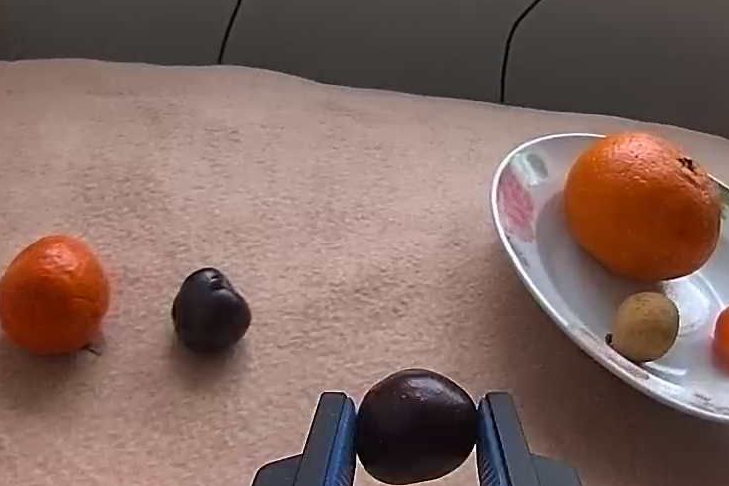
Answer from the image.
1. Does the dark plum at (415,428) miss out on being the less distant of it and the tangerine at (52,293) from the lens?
No.
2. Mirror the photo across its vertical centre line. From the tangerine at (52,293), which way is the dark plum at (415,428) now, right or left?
Left.
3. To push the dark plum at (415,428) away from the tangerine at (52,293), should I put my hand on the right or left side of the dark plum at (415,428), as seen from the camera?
Left.
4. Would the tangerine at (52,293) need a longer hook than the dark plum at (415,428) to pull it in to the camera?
Yes.
